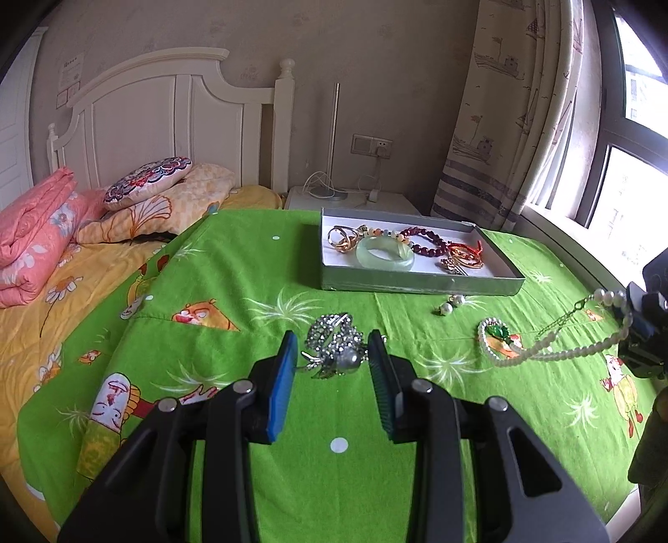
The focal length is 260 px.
Of the two, the silver rhinestone brooch near 335,343 and the spot at 313,314, which one is farther back? Answer: The spot at 313,314.
Which is the more distant of the spot at 382,109 and the grey box near 417,281? Answer: The spot at 382,109.
How far off is the spot at 396,116 from whoever took this picture? Answer: 91.8 cm.
Depth-wise, how much farther is the spot at 212,148 than the spot at 453,246? Answer: 51.5 cm.
Which one is farther, camera-wise: the spot at 315,78 or the spot at 358,343? Answer: The spot at 315,78.
Give an estimate of the distance between the silver rhinestone brooch near 335,343 and the spot at 358,343. Answer: 1.1 cm.
need distance the grey box near 417,281 to the spot at 396,116 Answer: 95.1 cm.
Estimate how far the spot at 315,78 lies from the spot at 313,314 in the physical scene. Answer: 99.8 cm.
